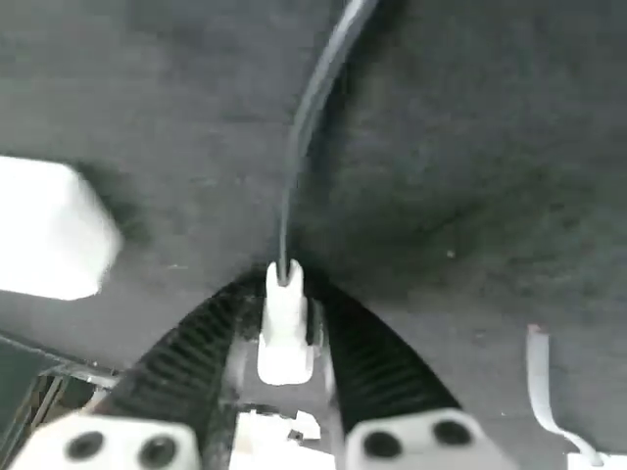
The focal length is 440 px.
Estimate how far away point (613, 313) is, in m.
0.106
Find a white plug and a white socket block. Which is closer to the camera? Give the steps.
White plug: pixel (286, 356), depth ≈ 12.4 cm
White socket block: pixel (60, 237), depth ≈ 9.6 cm
Depths: 9.6 < 12.4
Closer: white socket block
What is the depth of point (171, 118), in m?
0.083
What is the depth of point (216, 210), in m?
0.105
